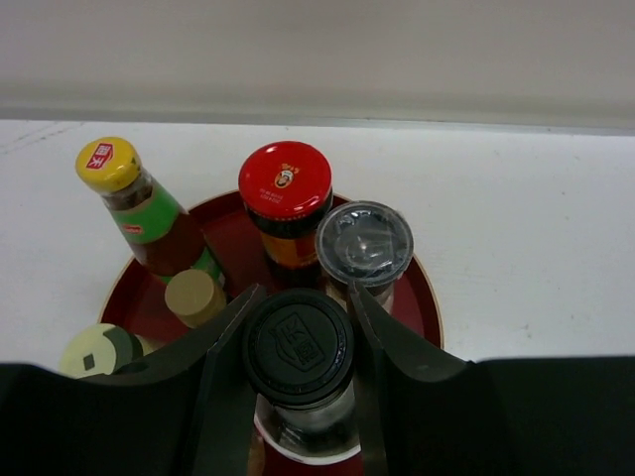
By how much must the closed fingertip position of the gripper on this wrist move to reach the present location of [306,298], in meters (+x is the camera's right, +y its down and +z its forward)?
(0.001, -0.003, -0.037)

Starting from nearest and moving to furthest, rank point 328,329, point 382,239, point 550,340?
point 328,329 → point 382,239 → point 550,340

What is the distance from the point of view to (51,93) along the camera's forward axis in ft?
1.655

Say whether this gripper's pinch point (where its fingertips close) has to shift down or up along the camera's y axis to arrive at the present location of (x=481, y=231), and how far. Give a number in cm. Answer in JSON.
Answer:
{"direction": "up", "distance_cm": 3.0}

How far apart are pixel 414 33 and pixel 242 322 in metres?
0.386

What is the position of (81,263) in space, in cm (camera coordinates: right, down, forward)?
(-24.8, 2.3, 40.3)

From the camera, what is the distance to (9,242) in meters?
0.420

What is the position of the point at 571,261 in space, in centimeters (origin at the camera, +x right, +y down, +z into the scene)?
(25.1, 2.0, 38.3)

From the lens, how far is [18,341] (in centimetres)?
36.6

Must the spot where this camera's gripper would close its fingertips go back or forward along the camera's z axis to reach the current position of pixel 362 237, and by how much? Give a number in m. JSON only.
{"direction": "forward", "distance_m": 0.100}

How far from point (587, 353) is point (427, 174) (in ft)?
0.763

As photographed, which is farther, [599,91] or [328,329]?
[599,91]

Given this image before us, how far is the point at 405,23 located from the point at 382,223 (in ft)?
0.803

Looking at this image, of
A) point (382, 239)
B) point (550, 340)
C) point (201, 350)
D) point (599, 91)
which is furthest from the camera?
point (599, 91)

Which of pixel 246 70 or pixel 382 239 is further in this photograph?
pixel 246 70

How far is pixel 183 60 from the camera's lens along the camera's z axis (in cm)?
44.3

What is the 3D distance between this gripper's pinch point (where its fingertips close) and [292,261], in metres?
0.177

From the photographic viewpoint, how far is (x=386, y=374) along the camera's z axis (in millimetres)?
68

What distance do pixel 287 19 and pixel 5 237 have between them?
383 millimetres

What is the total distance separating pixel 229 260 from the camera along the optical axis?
0.395 meters

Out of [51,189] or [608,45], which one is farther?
[51,189]

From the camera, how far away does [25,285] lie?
1.293 ft

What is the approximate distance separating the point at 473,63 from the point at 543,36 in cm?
6.7

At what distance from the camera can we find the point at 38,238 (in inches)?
16.56

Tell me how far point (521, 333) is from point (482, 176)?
180 mm

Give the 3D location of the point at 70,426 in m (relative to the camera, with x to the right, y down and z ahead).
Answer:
(-0.025, 0.019, 0.039)

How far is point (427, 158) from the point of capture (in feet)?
1.484
